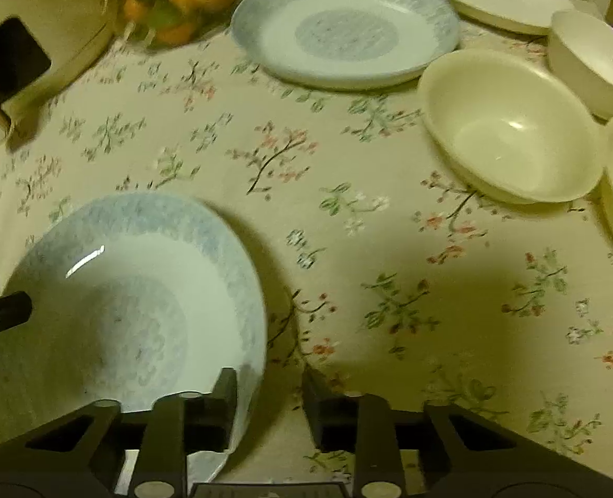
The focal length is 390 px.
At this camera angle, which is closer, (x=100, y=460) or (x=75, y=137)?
(x=100, y=460)

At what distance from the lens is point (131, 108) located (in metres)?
0.281

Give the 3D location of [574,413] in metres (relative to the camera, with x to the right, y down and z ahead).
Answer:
(0.146, 0.082, 0.156)

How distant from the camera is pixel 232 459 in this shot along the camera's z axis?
6.54 inches

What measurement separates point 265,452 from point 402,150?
0.192 metres

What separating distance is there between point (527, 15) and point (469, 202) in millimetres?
275

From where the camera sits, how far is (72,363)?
0.606 ft

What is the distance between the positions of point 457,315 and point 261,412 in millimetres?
112

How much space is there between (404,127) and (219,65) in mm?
157

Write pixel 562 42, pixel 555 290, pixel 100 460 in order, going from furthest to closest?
pixel 562 42 → pixel 555 290 → pixel 100 460

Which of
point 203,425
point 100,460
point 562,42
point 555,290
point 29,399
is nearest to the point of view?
point 100,460

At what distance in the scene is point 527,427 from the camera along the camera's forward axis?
0.157 meters

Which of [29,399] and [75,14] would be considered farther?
[75,14]

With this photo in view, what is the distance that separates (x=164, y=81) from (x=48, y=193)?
0.133 metres

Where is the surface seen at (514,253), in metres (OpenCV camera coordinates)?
(0.120, 0.000, 0.199)

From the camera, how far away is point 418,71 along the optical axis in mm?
234

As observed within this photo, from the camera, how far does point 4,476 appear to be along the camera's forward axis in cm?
4.2

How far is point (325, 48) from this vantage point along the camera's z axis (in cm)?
28.5

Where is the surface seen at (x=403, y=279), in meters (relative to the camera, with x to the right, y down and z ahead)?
(0.051, 0.016, 0.200)

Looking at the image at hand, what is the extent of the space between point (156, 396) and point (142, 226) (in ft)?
0.301

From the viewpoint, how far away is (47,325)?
19.1cm

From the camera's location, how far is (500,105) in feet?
0.751

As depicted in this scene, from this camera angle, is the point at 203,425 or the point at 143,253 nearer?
the point at 203,425
